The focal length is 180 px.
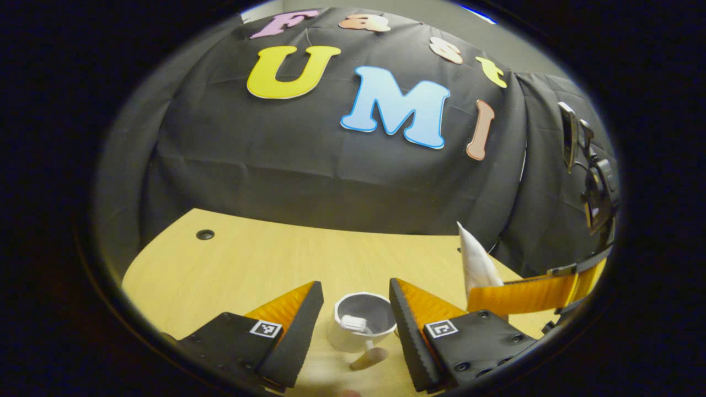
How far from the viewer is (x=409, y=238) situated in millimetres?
590

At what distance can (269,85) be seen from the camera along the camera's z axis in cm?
41.6

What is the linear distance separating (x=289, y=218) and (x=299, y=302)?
0.50 metres

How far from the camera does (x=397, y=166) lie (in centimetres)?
57.9

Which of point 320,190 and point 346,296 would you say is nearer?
point 346,296

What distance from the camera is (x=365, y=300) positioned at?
0.22m

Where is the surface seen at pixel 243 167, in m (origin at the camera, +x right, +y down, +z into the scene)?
(-0.375, -0.129, 0.503)

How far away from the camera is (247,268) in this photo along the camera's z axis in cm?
30.0

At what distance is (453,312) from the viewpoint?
0.07 m

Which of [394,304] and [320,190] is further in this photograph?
[320,190]

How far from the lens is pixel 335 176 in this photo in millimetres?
562

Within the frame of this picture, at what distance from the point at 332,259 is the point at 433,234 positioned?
46.8 cm

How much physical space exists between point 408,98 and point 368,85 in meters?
0.15

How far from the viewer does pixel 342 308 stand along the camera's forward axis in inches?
8.25

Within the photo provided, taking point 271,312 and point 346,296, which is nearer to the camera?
point 271,312

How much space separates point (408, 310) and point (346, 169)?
0.52m

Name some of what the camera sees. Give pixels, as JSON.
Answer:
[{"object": "toothbrush", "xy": [353, 324]}]

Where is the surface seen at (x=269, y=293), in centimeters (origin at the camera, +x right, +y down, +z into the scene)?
(-15.7, 19.3, 25.8)
